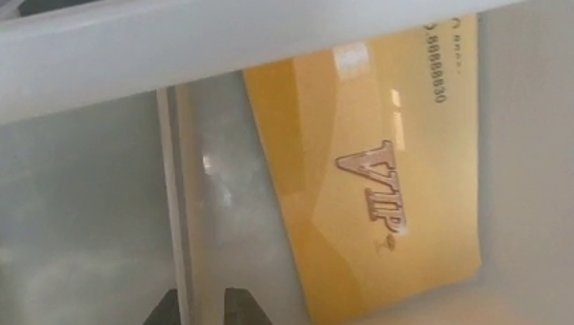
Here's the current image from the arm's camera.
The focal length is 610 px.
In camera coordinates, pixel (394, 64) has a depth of 15.9 centimetres.
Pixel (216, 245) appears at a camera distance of 16.4 centimetres.
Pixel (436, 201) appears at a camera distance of 17.7 centimetres.
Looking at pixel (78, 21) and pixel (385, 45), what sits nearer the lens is pixel (78, 21).
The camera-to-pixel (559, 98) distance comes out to 14.6 centimetres.
